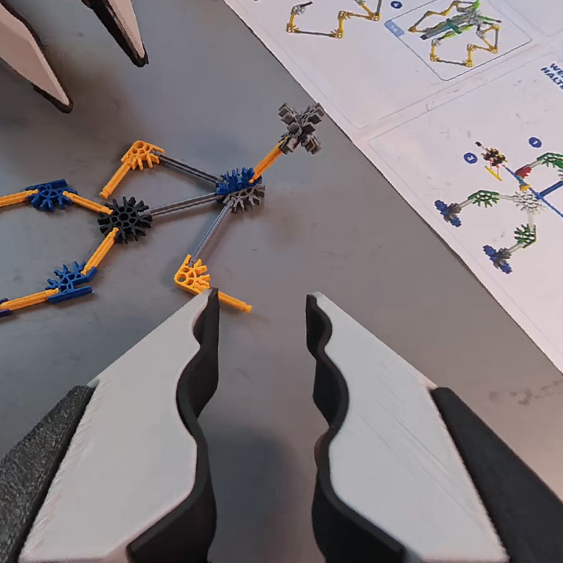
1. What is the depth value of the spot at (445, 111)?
25.1cm.
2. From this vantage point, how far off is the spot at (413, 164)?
23.1cm.
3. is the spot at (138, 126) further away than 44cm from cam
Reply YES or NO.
NO.
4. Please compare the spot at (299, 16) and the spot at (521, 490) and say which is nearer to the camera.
The spot at (521, 490).
